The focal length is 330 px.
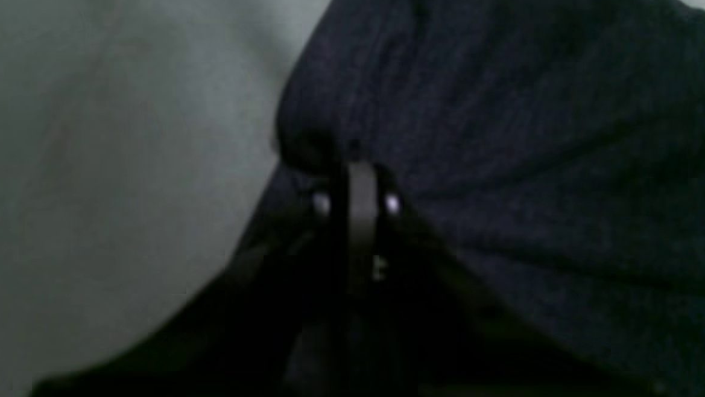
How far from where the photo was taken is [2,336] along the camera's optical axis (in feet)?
0.387

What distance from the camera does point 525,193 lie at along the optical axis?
4.39 inches

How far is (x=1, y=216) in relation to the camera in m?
0.128

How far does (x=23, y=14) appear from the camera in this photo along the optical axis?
15.0 centimetres

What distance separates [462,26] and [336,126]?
68 mm

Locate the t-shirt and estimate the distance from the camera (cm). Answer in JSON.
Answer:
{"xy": [528, 135], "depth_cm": 11.7}

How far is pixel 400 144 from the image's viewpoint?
0.117m

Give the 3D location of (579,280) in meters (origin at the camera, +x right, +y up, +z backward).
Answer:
(0.073, -0.026, -0.104)

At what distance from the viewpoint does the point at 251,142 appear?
0.127 metres

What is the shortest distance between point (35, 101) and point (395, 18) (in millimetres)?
157

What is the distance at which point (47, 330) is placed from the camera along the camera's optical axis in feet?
0.385

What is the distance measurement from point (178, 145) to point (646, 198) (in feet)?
0.567

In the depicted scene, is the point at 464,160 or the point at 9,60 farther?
the point at 9,60

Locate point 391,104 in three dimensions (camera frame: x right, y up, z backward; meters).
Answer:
(0.014, 0.034, -0.120)

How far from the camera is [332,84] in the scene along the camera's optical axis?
117 mm

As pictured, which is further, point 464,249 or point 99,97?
point 99,97

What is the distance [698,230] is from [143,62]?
8.65 inches
